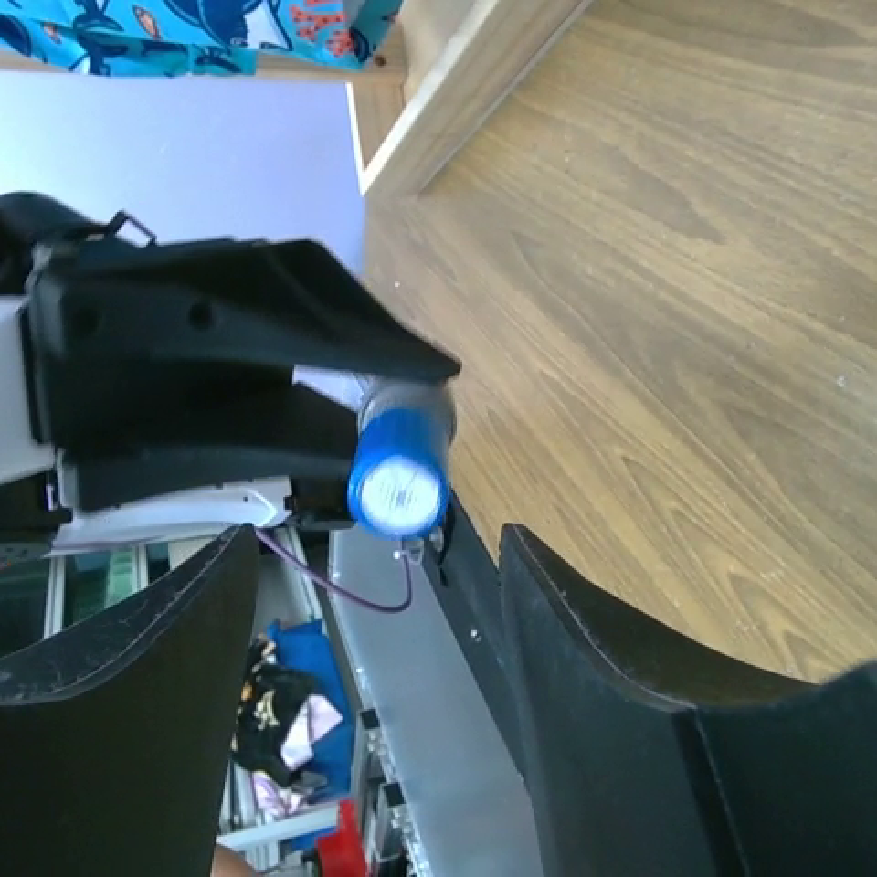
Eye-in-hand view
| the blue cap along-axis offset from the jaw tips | 3.3 cm |
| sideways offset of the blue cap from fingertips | 0.4 cm to the right |
